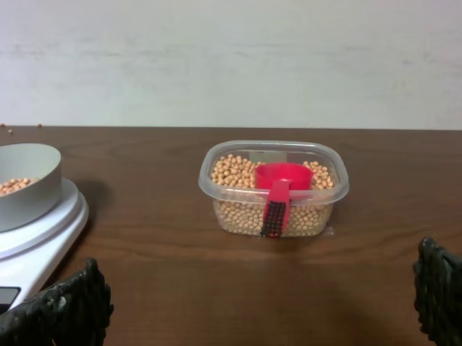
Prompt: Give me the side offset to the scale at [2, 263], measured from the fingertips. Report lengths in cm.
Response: The arm's lateral step to align the jaws with the scale at [2, 263] is 23.2cm to the left.

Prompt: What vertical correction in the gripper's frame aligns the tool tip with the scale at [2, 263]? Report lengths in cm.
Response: The up/down offset of the scale at [2, 263] from the tool axis, in the tool frame, is 12.6cm down.

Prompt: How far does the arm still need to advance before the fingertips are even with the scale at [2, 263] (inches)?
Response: Along the gripper's pointing direction, the scale at [2, 263] lies ahead of the fingertips by 6.0in.

